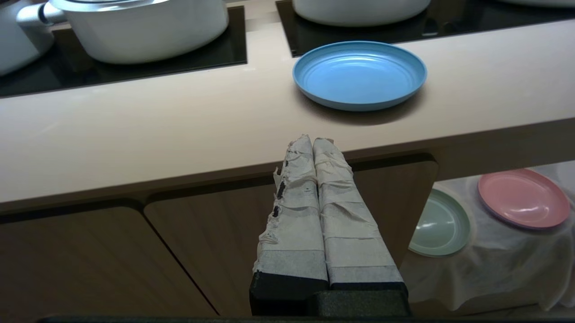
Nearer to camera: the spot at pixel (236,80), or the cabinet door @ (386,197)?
the cabinet door @ (386,197)

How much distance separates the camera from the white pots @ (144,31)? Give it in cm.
52 cm

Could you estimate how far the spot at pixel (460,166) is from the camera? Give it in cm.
40 cm

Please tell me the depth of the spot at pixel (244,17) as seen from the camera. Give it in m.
0.73 m

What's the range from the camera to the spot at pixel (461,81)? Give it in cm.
44 cm

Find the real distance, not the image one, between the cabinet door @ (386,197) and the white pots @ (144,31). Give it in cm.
50 cm

